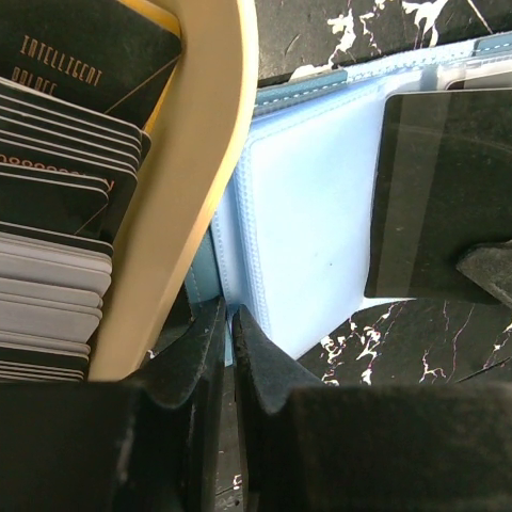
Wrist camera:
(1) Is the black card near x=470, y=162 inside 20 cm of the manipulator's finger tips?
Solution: yep
